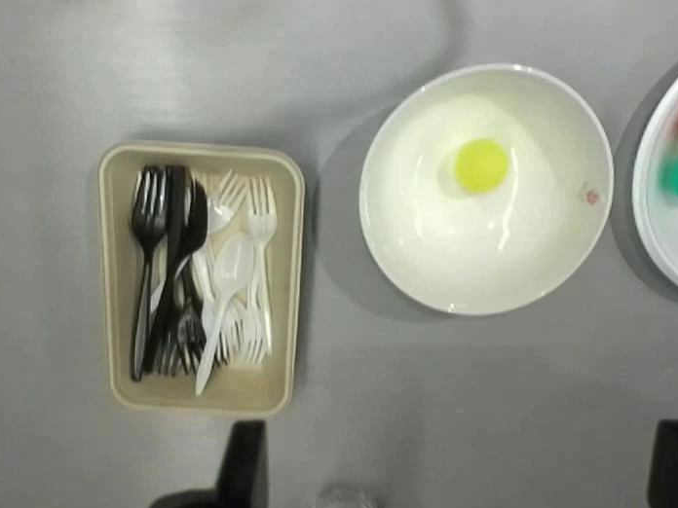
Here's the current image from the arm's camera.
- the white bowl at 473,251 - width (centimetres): 17.8
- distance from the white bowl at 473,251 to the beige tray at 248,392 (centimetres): 22.5
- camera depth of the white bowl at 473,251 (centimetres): 57.7
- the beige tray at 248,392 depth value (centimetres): 62.4
